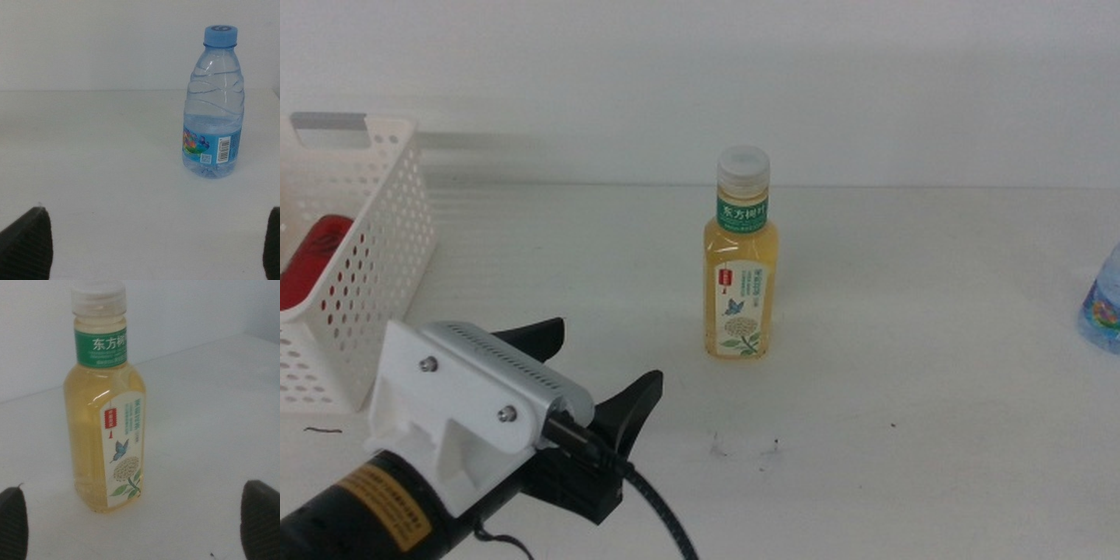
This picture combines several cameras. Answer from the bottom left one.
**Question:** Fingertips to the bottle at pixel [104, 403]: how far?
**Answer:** 15.9 centimeters

